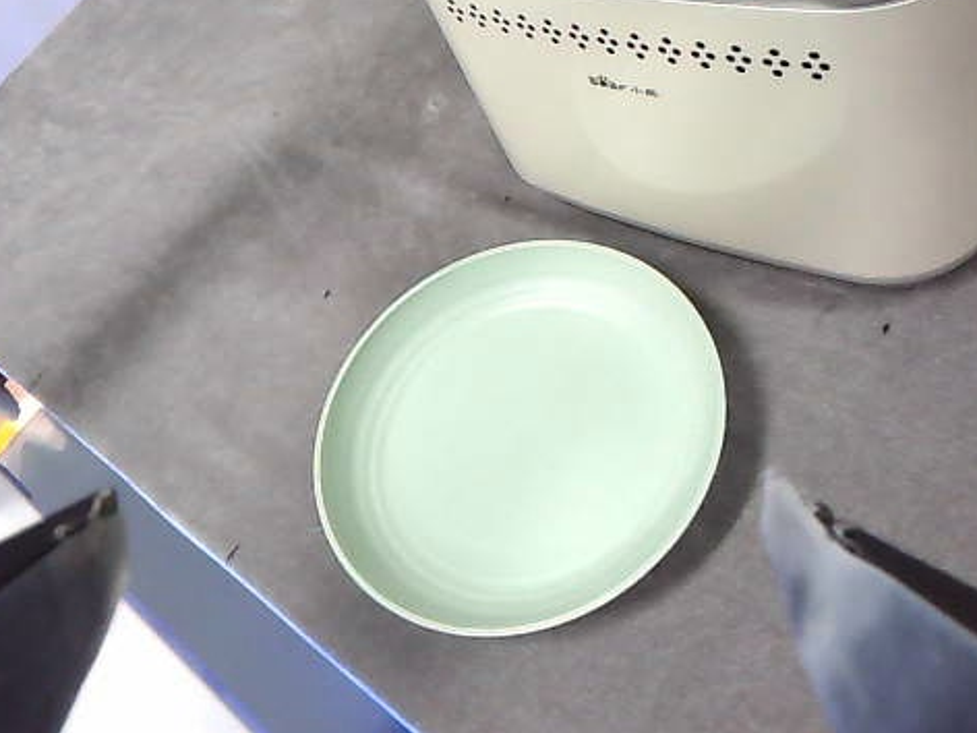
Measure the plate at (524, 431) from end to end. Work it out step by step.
Real size ≈ 19.6 cm
Endpoints: (366, 591), (674, 284)
Size in pixels = √((674 - 366)² + (591 - 284)²) = 435 px
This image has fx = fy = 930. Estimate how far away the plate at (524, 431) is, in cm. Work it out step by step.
Depth = focal length · real size / size in pixels = 930 · 19.6 / 435 = 41.9 cm
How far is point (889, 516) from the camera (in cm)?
36.3
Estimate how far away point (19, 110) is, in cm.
80.8
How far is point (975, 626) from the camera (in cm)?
9.4
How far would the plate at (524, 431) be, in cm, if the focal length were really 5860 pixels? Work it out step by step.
Depth = focal length · real size / size in pixels = 5860 · 19.6 / 435 = 264.0 cm
